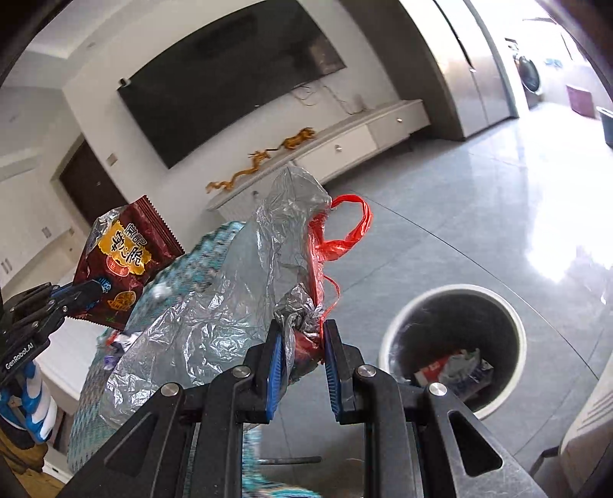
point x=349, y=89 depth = 58.5 inches
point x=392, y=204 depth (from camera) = 45.8 inches
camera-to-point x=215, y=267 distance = 16.0 inches
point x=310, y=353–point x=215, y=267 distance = 13.3 inches
